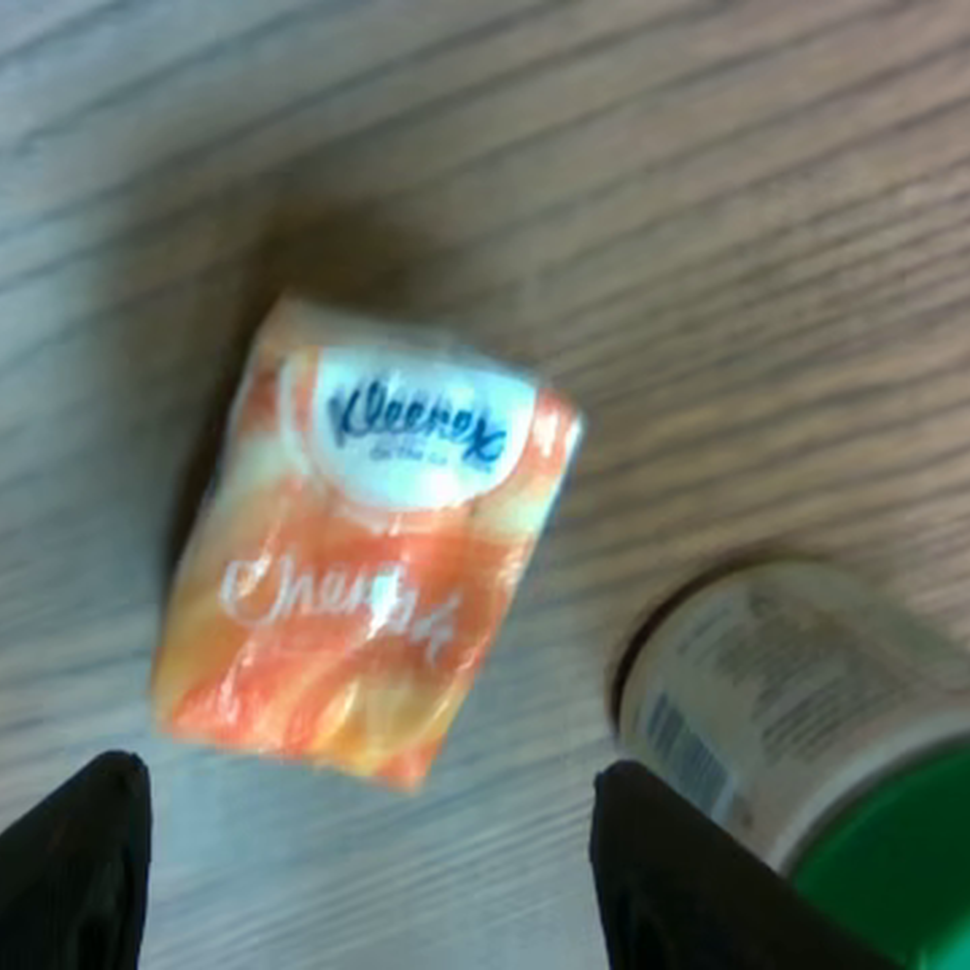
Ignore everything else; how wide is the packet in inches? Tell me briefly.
Best guess: 2.0 inches.
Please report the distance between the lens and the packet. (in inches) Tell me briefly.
5.0 inches or so.
